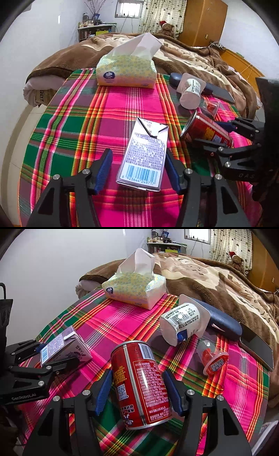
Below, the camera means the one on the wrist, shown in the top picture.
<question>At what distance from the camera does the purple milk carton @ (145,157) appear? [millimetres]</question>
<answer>approximately 90 millimetres</answer>
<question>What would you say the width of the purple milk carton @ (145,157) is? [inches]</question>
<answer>approximately 1.4 inches</answer>
